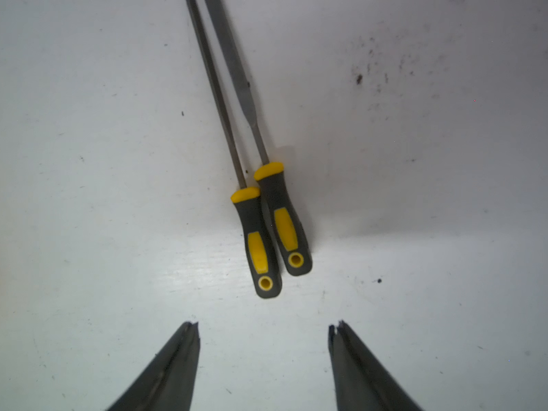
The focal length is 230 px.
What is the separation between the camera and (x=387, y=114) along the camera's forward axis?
0.119 metres

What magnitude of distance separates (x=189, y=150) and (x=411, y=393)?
204 mm

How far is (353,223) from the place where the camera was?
0.133 meters

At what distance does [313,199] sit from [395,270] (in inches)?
2.43

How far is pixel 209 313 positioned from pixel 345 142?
0.132 meters

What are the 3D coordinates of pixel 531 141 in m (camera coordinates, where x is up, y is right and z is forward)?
(0.029, 0.123, 0.119)

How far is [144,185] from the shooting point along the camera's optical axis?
0.135 meters

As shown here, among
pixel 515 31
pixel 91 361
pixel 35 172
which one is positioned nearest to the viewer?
pixel 515 31

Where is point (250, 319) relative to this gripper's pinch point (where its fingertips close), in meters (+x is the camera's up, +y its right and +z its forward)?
(-0.021, -0.010, 0.059)

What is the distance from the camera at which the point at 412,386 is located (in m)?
0.159

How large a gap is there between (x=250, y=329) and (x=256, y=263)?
0.058m

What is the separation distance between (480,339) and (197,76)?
21.6 cm

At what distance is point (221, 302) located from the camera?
0.499ft

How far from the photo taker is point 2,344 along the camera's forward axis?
0.175 meters

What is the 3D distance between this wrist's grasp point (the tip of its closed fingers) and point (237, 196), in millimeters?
63

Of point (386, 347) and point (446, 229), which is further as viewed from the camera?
point (386, 347)

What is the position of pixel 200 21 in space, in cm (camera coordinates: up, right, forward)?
(8.5, -3.7, 11.2)

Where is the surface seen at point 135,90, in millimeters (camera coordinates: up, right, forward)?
(59, -77, 122)

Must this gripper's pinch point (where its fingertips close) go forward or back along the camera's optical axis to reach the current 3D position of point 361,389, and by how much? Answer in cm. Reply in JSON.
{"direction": "back", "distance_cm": 1.8}

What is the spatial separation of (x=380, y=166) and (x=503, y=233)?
74 mm

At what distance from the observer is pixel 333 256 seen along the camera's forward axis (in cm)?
13.9

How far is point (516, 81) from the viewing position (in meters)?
0.114

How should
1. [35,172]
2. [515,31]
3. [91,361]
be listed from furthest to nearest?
[91,361]
[35,172]
[515,31]

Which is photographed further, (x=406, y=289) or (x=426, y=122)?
(x=406, y=289)

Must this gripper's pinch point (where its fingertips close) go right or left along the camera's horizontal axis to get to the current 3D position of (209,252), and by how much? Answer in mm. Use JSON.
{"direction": "left", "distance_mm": 35}

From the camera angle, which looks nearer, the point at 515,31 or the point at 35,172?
the point at 515,31

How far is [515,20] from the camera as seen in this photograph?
10.8 centimetres
